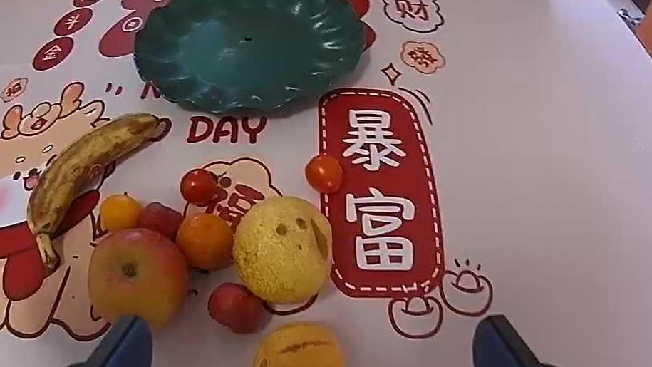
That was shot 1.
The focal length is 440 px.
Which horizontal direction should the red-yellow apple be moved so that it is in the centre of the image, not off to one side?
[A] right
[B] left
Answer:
A
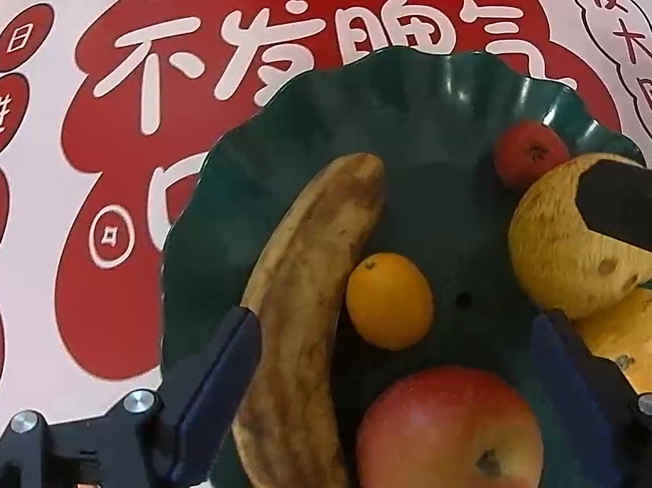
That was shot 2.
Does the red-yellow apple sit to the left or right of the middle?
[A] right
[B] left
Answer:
A
